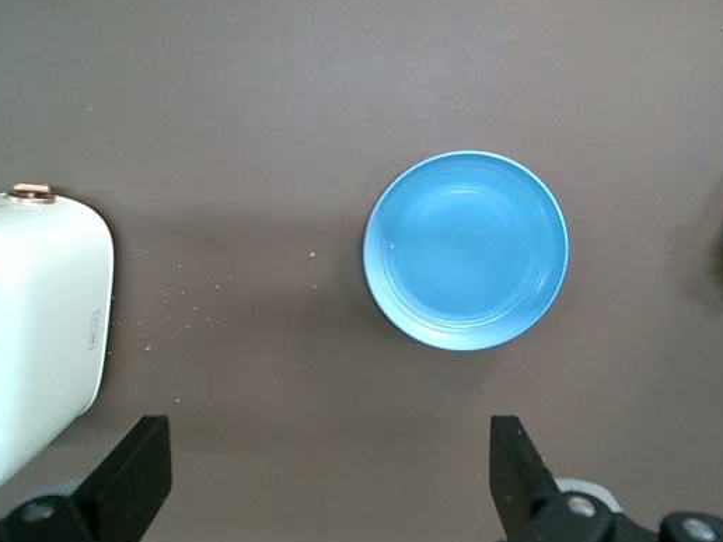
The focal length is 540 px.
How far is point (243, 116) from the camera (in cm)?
52.7
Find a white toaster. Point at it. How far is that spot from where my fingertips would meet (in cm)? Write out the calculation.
Where the fingertips would meet: at (331, 426), depth ≈ 16.4 cm
White toaster: at (11, 271), depth ≈ 39.2 cm
Forward = object depth − fingertip depth = 39.2 − 16.4 = 22.8 cm
Right of the fingertips ≈ -24.8 cm
Down from the fingertips ≈ -2.6 cm
Total distance = √(forward² + right² + down²) = √(22.8² + (-24.8)² + (-2.6)²) = 33.8 cm
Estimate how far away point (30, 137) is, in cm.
52.8
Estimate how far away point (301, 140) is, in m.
0.531
